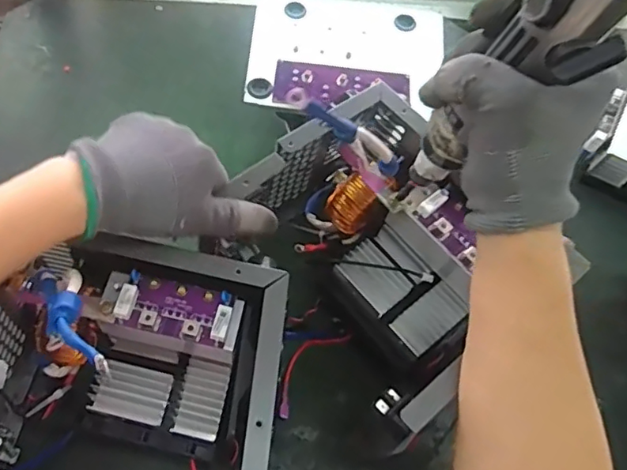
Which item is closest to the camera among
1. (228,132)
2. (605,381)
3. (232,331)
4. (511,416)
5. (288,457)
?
(511,416)

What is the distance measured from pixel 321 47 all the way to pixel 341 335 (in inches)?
11.69

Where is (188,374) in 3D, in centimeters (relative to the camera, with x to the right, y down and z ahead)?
(-9.8, 10.8, 41.5)

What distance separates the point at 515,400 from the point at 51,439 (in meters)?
0.350

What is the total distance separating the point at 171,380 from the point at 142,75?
371mm

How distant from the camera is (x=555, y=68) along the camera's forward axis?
26.5cm

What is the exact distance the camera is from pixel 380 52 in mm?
583

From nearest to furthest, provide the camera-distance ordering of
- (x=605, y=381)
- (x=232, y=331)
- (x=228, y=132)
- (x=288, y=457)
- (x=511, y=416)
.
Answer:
(x=511, y=416)
(x=232, y=331)
(x=288, y=457)
(x=605, y=381)
(x=228, y=132)

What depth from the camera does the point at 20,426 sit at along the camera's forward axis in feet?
1.426

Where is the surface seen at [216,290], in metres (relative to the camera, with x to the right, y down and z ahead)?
(-0.071, 0.039, 0.382)

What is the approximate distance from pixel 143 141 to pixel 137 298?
0.360 feet

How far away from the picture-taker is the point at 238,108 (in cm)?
60.1

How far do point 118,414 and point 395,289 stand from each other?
247 millimetres

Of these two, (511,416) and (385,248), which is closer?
(511,416)

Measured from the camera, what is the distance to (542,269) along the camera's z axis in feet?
1.022

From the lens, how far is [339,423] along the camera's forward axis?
479 millimetres

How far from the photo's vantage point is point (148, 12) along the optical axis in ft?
2.163

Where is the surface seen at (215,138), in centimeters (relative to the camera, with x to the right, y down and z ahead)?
(-11.2, -10.9, 60.2)

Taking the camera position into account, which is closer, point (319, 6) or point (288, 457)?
point (288, 457)

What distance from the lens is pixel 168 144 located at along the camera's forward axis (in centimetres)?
34.9

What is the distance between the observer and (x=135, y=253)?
1.158 feet

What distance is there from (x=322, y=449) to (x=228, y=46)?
453 mm
